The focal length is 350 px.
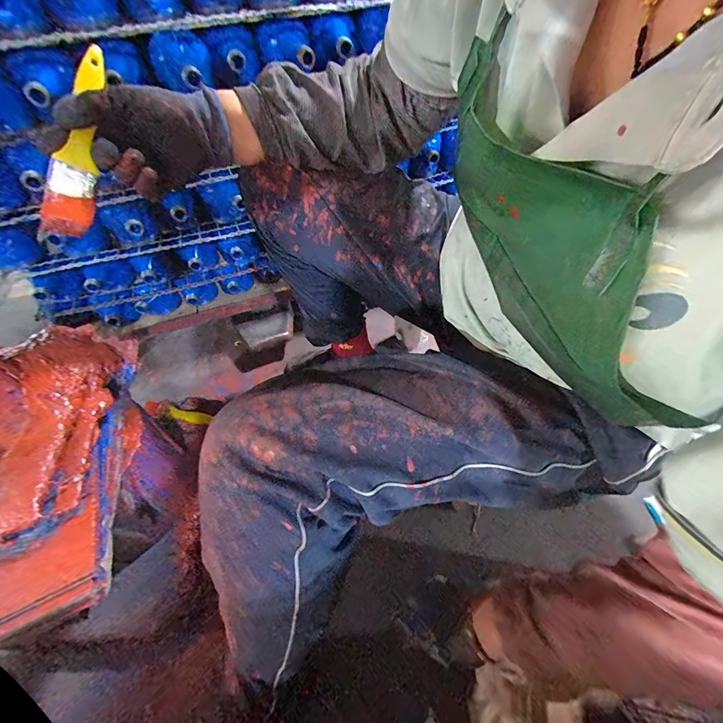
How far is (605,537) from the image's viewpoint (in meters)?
0.59

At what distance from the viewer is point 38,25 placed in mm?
364

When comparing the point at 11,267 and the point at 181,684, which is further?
the point at 11,267

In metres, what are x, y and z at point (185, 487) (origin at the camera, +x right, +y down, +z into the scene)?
(-0.287, 0.206, 0.570)

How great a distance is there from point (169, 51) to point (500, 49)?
481 mm

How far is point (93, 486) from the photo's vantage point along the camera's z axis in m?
0.39

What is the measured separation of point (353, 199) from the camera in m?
0.43

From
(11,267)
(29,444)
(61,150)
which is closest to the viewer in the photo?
(61,150)

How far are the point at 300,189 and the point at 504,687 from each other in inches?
24.18

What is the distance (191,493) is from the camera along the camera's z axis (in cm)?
57.8

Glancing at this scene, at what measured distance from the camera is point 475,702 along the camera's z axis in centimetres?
42.7

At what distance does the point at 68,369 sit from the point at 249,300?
1.429ft

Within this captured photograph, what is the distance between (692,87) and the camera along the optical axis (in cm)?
12.2

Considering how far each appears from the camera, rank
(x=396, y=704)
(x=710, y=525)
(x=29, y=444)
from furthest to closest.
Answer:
(x=396, y=704) → (x=29, y=444) → (x=710, y=525)

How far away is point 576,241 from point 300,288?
1.390 ft

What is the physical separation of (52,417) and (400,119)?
1.660 ft

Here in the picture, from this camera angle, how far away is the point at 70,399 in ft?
1.34

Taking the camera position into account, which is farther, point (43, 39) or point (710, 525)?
point (43, 39)

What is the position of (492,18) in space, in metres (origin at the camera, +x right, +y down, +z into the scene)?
(0.081, -0.213, 0.218)

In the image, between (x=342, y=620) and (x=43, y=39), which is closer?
(x=43, y=39)

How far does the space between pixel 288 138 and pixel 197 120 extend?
8.8 cm

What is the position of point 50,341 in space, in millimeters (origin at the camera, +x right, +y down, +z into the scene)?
(-389, -24, 438)

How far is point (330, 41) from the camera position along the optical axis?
53.6cm
